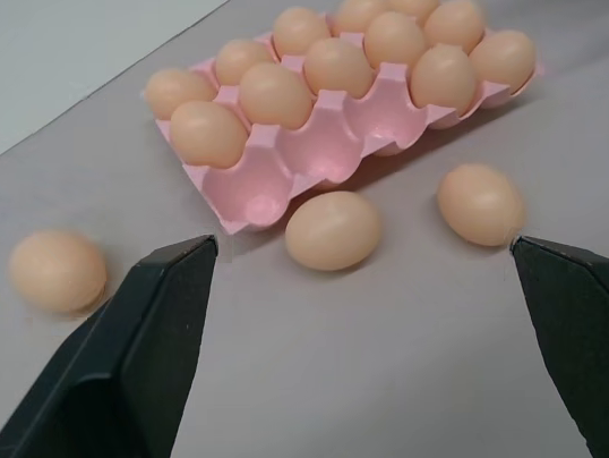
<question>In this picture, how far from the camera is the surface at (x=56, y=354) in centimeters?</question>
<answer>The camera is 6.5 centimetres from the surface at (x=56, y=354).</answer>
<question>Compared with the surface at (x=14, y=424), is the surface at (x=362, y=28) farther from the camera? Return a boolean.</question>
<answer>True</answer>
<question>What is the distance between the camera and the surface at (x=24, y=320) in centimeters?</question>
<answer>Close to 22.7 centimetres.</answer>
<question>depth from camera for the surface at (x=439, y=319)
[centimeters]</question>
<answer>It's 20.8 centimetres away.</answer>
<question>Is the surface at (x=200, y=153) less than 50 centimetres out from the lens? Return a boolean.</question>
<answer>True</answer>
